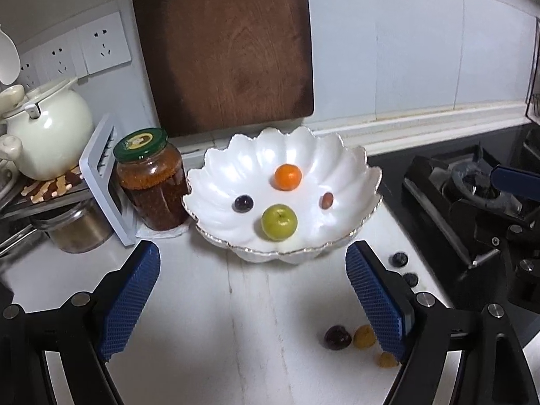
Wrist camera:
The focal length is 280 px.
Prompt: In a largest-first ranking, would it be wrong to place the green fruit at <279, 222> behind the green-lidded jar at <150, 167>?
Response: no

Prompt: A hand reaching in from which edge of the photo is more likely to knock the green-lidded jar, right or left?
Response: left

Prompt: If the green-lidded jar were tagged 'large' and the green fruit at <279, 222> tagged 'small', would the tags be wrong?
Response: no

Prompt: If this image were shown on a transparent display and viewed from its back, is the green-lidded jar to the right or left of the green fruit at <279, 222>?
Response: right

